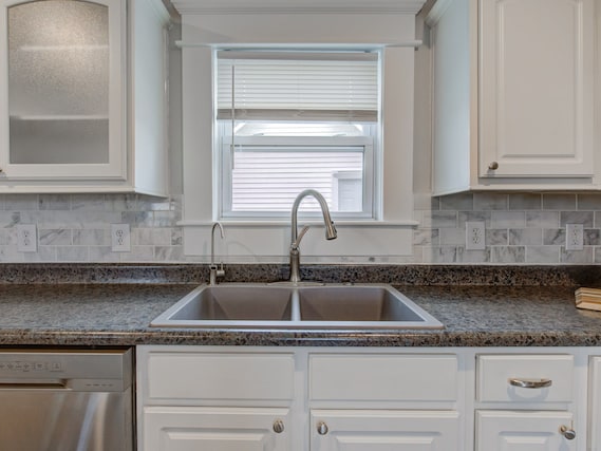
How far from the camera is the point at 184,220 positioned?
4.77 feet

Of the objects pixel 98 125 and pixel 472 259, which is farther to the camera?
pixel 472 259

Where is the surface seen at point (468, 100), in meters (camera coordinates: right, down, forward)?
(0.58, -0.43, 1.20)

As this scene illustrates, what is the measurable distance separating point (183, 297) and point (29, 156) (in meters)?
0.72

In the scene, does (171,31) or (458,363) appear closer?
(458,363)

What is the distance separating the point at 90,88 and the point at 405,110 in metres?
1.21

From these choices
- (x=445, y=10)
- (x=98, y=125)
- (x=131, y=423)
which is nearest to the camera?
(x=131, y=423)

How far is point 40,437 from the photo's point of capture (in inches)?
32.4

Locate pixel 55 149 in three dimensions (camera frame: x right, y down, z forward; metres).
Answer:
(-0.85, -0.26, 1.15)

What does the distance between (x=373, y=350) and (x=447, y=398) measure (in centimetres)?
22

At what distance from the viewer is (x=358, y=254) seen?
4.86 ft

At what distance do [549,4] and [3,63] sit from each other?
185 centimetres

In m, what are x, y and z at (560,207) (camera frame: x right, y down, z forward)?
(1.10, -0.08, 1.49)

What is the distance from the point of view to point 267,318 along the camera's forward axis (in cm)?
137

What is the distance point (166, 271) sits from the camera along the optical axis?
143cm

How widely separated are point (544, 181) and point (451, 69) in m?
0.53

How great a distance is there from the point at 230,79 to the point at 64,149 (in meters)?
0.73

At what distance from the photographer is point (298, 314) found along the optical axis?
1267 mm

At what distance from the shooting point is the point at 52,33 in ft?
3.74

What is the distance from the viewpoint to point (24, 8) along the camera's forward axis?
3.72 ft

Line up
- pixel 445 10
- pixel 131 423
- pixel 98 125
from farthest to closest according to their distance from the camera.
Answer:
1. pixel 445 10
2. pixel 98 125
3. pixel 131 423

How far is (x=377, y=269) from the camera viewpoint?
1.46 meters

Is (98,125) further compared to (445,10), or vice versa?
(445,10)
